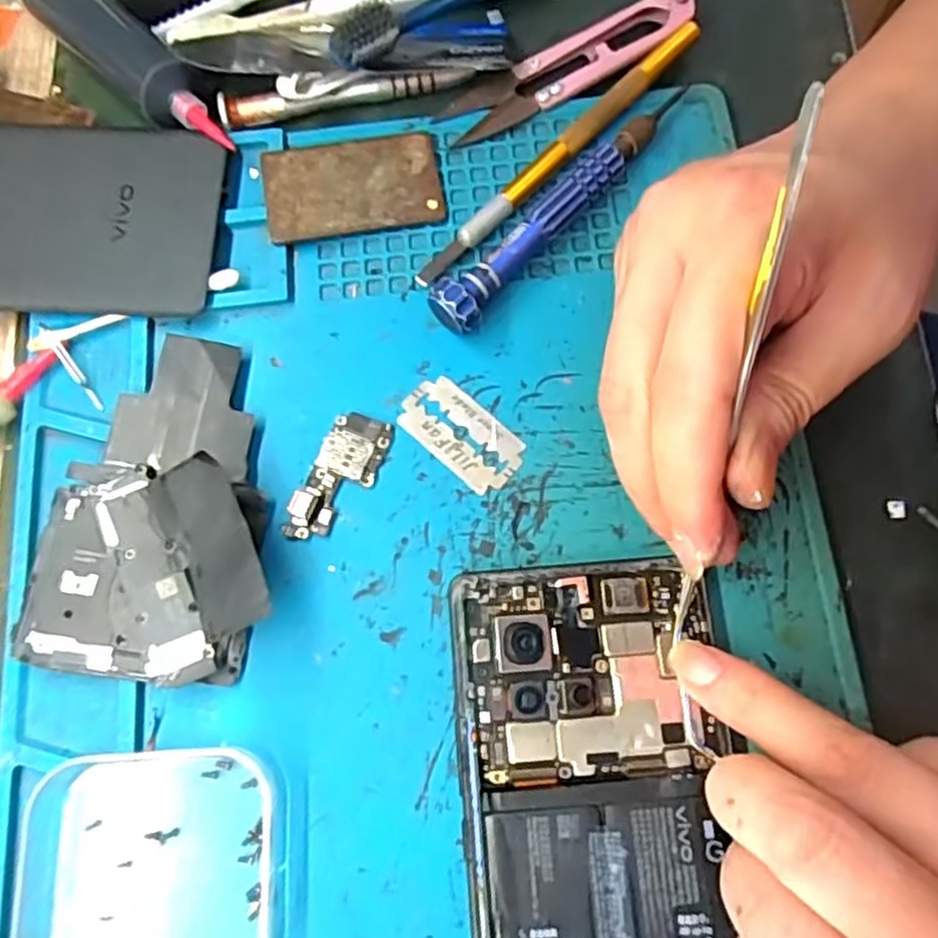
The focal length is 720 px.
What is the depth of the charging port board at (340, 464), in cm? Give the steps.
Edge pixels: (370, 417), (299, 541)
Physical size parallel to the image plane ≈ 4.5 cm
Size in the image = √((370 - 299)² + (541 - 417)²) = 143 px
Distance from the camera = focal length × physical size / size in the image = 720 × 4.5 / 143 = 22.7 cm
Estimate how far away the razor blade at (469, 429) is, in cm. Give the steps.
Edge pixels: (412, 391), (511, 477)
Physical size parallel to the image plane ≈ 4.2 cm
Size in the image = √((511 - 412)² + (477 - 391)²) = 131 px
Distance from the camera = focal length × physical size / size in the image = 720 × 4.2 / 131 = 23.1 cm
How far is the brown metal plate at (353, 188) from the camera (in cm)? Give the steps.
Edge pixels: (264, 202), (441, 175)
Physical size parallel to the image plane ≈ 6.3 cm
Size in the image = √((441 - 264)² + (202 - 175)²) = 179 px
Distance from the camera = focal length × physical size / size in the image = 720 × 6.3 / 179 = 25.3 cm
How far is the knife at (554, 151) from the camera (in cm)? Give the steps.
Edge pixels: (418, 285), (697, 24)
Physical size parallel to the image plane ≈ 13.3 cm
Size in the image = √((697 - 418)² + (285 - 24)²) = 382 px
Distance from the camera = focal length × physical size / size in the image = 720 × 13.3 / 382 = 25.1 cm
